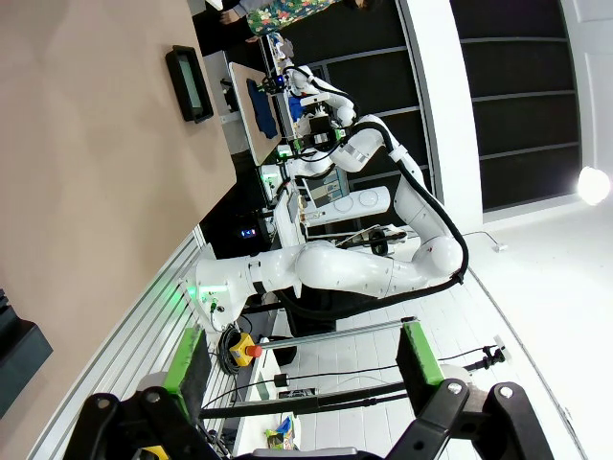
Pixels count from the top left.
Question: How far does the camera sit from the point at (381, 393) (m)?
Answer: approx. 0.63 metres

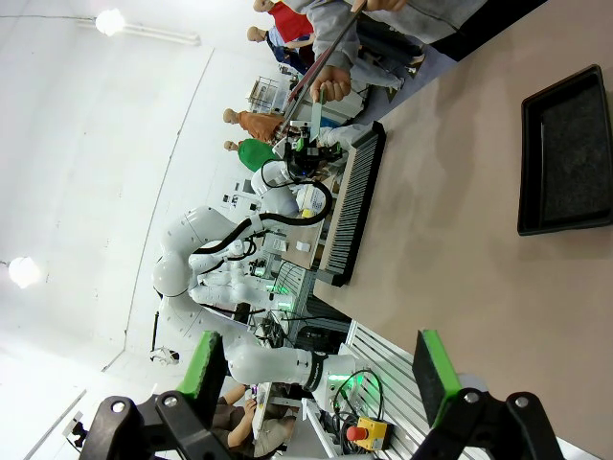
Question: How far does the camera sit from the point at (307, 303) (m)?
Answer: approx. 2.20 metres

